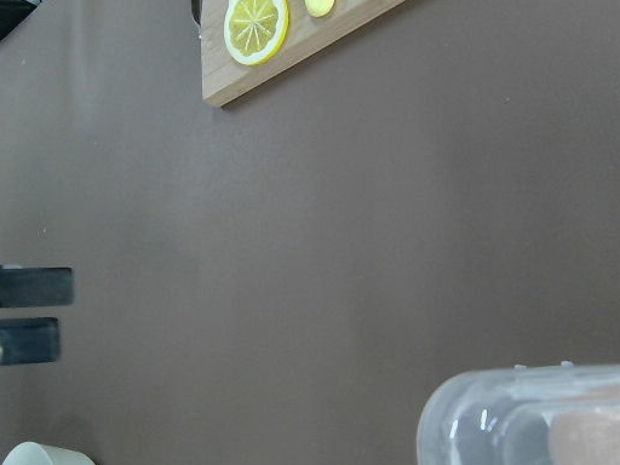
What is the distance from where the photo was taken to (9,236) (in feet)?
2.159

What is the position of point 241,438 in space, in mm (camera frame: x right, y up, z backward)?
(-44, -133, -360)

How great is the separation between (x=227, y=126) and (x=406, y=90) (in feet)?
0.525

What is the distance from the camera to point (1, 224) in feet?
2.227

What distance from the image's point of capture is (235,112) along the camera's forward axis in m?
0.435

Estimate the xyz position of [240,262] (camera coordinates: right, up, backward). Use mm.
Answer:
(-49, -21, -397)

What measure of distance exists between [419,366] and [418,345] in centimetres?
1.1

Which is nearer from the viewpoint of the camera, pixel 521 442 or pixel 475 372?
pixel 521 442

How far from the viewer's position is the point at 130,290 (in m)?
0.477

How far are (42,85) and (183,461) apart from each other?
511mm

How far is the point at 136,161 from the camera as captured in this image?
1.686 feet

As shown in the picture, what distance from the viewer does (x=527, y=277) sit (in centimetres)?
26.6

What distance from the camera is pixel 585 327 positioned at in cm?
24.5

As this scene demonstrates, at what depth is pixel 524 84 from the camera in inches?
11.29

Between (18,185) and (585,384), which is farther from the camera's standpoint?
(18,185)

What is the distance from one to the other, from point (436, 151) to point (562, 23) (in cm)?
8.8

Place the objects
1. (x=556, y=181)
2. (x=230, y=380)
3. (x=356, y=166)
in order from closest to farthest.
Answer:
(x=556, y=181) → (x=356, y=166) → (x=230, y=380)

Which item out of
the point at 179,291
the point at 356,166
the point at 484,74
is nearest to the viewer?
the point at 484,74

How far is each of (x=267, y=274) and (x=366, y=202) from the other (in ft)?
0.289

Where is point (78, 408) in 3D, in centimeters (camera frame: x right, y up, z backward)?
(-20.2, -15.3, -48.9)

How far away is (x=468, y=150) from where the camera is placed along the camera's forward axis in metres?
0.300

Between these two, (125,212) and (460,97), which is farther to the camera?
(125,212)

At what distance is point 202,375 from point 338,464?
0.129 m
